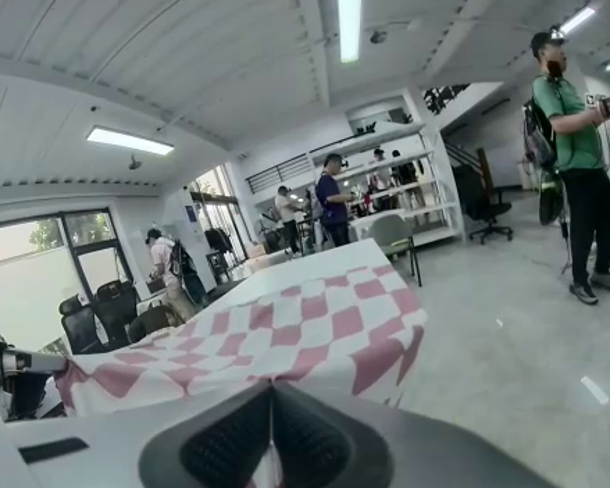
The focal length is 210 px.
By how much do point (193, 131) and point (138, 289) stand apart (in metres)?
2.413

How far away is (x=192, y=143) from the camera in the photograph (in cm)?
314.5

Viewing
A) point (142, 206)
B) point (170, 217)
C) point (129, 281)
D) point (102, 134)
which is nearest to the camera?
point (102, 134)

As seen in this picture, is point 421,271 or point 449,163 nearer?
point 421,271

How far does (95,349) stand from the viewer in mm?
1274

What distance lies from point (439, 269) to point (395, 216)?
1.011 metres

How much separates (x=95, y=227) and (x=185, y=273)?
2.287 metres

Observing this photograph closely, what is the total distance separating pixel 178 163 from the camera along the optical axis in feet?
11.729

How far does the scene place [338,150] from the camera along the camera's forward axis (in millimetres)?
3173

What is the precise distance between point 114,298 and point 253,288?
1878mm

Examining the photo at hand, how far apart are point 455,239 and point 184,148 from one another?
4.690 metres

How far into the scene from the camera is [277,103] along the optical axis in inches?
122.51

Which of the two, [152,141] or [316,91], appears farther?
[316,91]

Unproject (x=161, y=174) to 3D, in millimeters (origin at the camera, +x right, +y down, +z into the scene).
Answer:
(-2824, -1512, 3642)

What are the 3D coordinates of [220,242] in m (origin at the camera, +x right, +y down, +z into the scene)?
(-2.234, -0.077, 5.290)

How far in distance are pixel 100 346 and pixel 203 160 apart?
11.860ft

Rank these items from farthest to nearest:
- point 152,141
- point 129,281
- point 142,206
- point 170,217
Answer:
1. point 170,217
2. point 142,206
3. point 129,281
4. point 152,141

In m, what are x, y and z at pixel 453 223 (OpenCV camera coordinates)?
(2.446, -0.405, 3.189)

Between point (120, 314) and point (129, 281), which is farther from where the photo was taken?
point (129, 281)

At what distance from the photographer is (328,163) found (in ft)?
8.581

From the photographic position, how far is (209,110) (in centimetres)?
257.2

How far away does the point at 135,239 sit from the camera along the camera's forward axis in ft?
9.595

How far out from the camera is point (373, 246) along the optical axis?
2.985 feet
